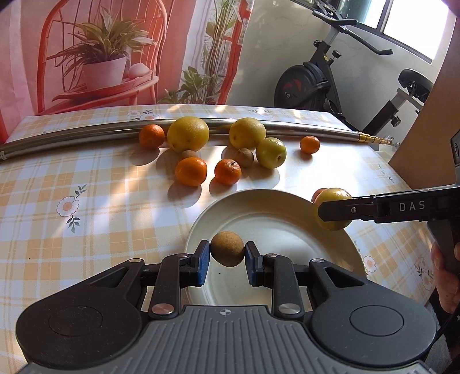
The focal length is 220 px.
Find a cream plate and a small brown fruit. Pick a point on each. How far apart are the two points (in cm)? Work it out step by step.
Cream plate: at (273, 218), depth ≈ 25.0 cm
Small brown fruit: at (227, 246), depth ≈ 13.3 cm
Gap in the image plane ≈ 5.6 cm
Depth gap = 25.0 - 13.3 = 11.7 cm
Total distance = sqrt(gap in the image plane^2 + depth gap^2) = sqrt(5.6^2 + 11.7^2) = 13.0 cm
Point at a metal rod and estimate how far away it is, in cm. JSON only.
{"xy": [219, 126], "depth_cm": 34.6}
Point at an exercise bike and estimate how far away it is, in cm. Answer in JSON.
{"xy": [305, 86], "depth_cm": 114.0}
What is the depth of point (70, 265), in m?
0.159
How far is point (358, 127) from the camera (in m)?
1.131
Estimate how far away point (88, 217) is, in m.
0.201
